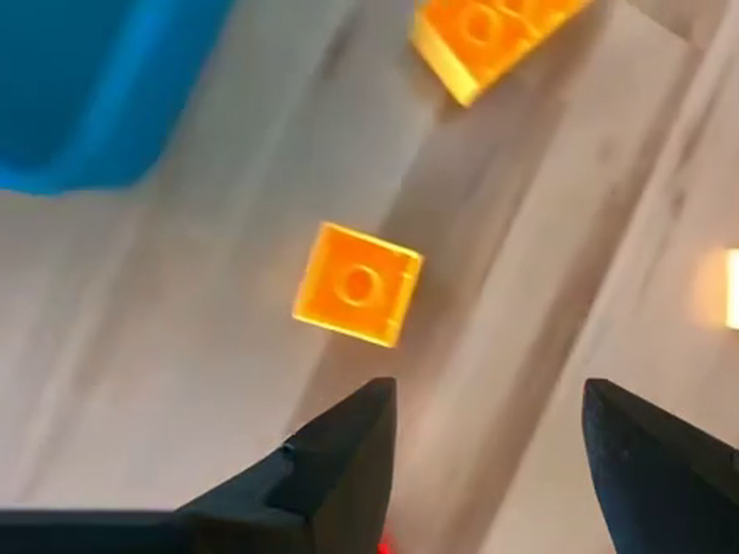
Query: My hand camera: how far up or down to the blue bin at pixel (46, 82) from my aim (inches)?
Result: 2.5 inches up
Query: Compute the depth of the small orange square brick at pixel (361, 279) in camera coordinates. In inches, please.
Result: approximately 7.1 inches
Query: Does the small orange square brick at pixel (361, 279) appear on the right-hand side relative to the gripper?
Result: no
Query: The blue bin at pixel (46, 82): how far in front of the fingers, along the direction the hand points (inches)?
Result: approximately 3.3 inches
Query: how much do we shift the wrist sideways to center the fingers on the blue bin at pixel (46, 82)
In inches, please.
Result: 5.2 inches left
